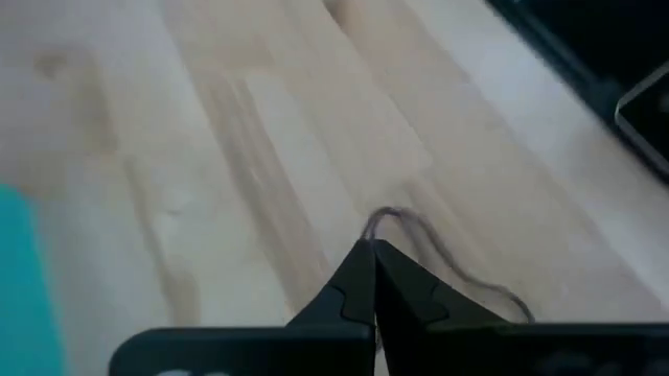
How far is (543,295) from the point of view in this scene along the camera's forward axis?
14.2 centimetres

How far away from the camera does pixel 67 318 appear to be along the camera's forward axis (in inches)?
5.56

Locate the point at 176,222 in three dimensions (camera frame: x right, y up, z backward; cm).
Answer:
(-7.5, -1.5, -15.7)

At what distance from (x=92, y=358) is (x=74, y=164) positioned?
0.095 metres

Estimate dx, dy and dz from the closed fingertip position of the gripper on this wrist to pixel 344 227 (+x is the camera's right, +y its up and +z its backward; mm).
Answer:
(-7, 3, -45)

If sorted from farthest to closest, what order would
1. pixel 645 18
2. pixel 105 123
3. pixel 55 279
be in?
pixel 645 18
pixel 105 123
pixel 55 279

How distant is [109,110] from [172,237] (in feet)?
0.283

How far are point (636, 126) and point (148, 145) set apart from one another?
0.781ft

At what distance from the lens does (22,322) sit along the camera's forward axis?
0.141 meters

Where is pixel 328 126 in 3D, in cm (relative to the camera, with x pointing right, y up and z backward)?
(-0.4, 3.3, -17.5)

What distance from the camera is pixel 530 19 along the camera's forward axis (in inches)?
7.97

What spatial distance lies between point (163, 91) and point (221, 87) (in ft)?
0.105

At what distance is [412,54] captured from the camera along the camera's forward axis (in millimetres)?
193

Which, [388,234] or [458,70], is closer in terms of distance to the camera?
[388,234]

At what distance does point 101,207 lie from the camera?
160 millimetres

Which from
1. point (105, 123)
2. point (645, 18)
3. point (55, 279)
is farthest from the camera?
point (645, 18)

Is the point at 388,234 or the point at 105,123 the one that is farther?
the point at 105,123

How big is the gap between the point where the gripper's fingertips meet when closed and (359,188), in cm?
5.6

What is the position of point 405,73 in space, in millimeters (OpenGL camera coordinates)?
(38, 66, -188)

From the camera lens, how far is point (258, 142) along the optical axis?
6.79 inches

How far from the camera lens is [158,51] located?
198 mm

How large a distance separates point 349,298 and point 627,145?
181 millimetres

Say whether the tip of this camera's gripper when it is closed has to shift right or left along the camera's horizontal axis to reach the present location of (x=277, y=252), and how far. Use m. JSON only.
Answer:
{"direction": "left", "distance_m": 0.037}

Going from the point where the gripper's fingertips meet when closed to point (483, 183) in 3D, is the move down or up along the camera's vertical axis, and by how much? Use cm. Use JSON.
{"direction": "up", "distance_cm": 2.3}

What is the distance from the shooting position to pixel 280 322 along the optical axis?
0.457 ft

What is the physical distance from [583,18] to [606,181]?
0.360 feet

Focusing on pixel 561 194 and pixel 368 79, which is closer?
pixel 561 194
